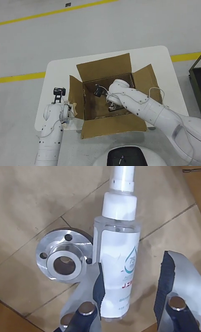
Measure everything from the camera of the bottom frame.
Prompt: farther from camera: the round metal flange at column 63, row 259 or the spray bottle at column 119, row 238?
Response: the round metal flange

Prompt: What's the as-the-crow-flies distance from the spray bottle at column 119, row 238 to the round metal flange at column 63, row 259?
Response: around 0.059 m

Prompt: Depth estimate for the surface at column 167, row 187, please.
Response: around 0.155 m

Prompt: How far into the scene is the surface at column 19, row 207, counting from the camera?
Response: around 0.161 m

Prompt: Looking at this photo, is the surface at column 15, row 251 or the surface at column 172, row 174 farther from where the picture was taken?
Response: the surface at column 15, row 251

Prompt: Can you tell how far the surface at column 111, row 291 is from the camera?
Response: around 0.146 m

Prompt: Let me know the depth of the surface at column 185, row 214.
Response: around 0.164 m

